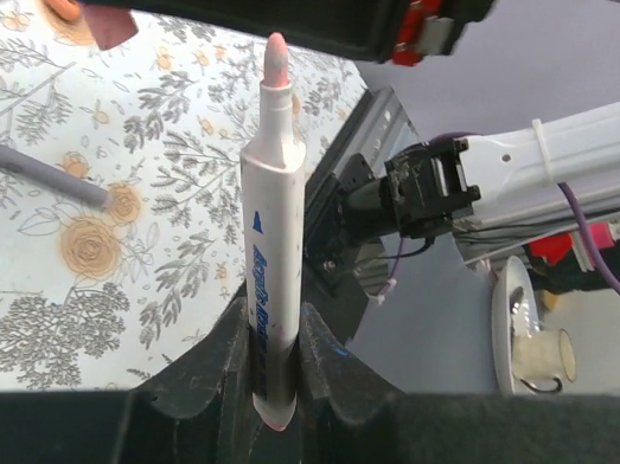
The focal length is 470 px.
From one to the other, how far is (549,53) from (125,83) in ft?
1.80

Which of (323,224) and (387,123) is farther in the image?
(387,123)

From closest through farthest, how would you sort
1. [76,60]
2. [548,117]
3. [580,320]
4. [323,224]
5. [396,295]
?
[76,60]
[323,224]
[396,295]
[548,117]
[580,320]

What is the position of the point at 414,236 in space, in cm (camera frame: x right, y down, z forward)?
(10.3, 0.5, 46.8)

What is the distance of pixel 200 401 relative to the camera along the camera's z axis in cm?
6.7

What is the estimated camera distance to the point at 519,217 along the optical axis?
2.481ft

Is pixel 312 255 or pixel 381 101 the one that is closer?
pixel 312 255

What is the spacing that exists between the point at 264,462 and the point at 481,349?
0.52m

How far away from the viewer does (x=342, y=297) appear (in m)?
0.49

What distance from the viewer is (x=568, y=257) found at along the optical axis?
1474mm

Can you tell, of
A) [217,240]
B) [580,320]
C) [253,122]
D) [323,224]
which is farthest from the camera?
[580,320]

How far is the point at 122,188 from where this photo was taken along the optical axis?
1.059 feet

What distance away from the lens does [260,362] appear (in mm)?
115

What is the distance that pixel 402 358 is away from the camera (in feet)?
1.86

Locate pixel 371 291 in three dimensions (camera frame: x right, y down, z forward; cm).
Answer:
(7.1, 7.0, 54.5)

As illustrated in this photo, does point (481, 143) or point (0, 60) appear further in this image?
point (481, 143)

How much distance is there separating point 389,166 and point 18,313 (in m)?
0.35

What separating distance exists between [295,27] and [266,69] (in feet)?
0.18

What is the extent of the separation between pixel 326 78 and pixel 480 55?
22.9 cm

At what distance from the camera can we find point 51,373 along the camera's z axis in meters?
0.25

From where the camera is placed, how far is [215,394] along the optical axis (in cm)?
7.1

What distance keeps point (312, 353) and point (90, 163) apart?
10.60 inches

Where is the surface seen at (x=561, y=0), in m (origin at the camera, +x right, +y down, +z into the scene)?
(0.304, -0.280, 0.593)
